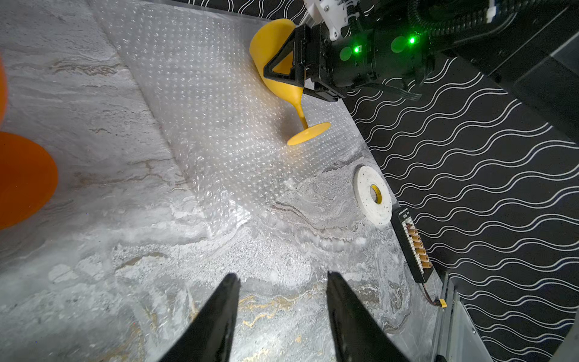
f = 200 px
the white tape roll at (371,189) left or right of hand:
right
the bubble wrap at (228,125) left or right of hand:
left
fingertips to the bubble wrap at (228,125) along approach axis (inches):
8.8
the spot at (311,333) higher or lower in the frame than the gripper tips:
lower
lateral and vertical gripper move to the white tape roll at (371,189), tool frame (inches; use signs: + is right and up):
7.6, -5.9
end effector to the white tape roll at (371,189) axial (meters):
0.333
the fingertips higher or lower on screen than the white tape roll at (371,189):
lower
